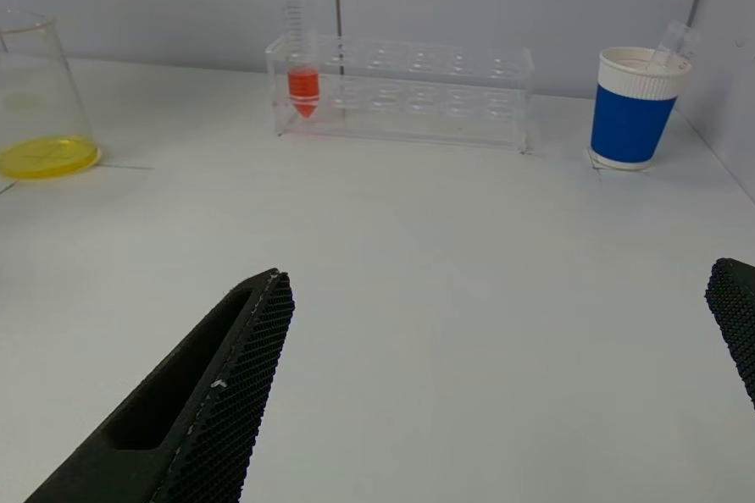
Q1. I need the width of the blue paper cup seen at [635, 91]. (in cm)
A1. 6.3 centimetres

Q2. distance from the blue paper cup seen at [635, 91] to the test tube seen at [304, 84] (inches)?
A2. 11.5 inches

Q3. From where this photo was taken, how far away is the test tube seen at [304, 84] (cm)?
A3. 50.1 centimetres

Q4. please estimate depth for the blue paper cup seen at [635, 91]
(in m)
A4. 0.456 metres

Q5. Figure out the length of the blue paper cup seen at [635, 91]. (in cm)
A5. 11.0 centimetres

